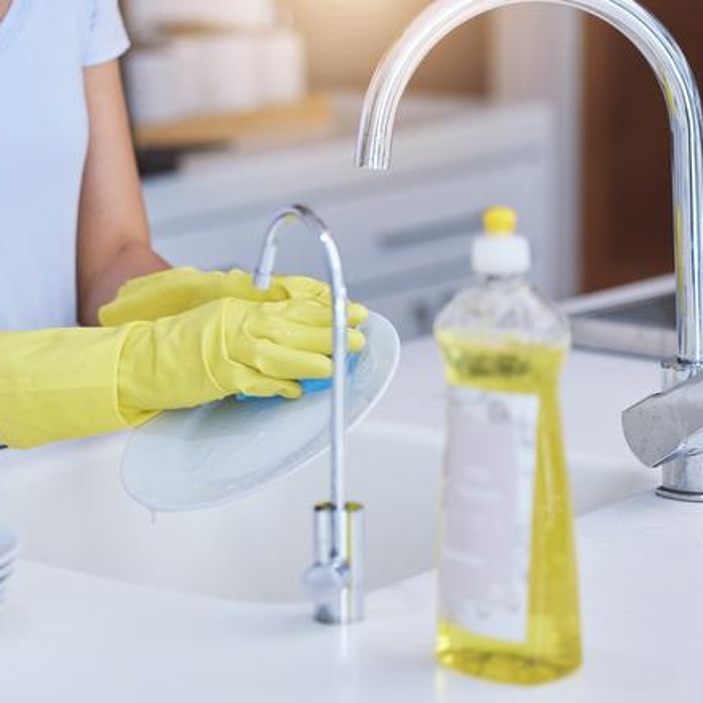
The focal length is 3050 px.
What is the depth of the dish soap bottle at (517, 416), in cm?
161.0
